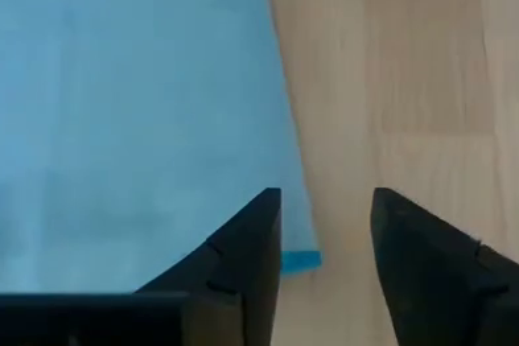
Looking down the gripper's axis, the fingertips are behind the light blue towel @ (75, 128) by 0.06 m.
